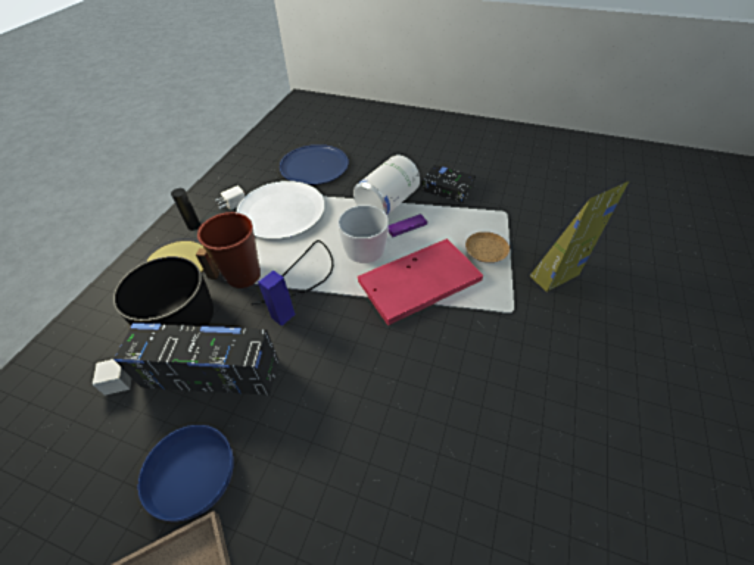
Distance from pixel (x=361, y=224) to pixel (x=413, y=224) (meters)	0.09
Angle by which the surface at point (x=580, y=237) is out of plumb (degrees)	0
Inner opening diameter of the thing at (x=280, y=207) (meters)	0.16
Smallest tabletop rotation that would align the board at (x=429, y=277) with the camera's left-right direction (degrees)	29
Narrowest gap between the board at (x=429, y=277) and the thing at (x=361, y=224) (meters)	0.02
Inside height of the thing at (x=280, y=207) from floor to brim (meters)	0.01
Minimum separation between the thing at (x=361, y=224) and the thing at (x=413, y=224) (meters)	0.02
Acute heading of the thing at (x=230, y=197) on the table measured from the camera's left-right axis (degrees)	39
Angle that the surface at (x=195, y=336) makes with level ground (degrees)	0
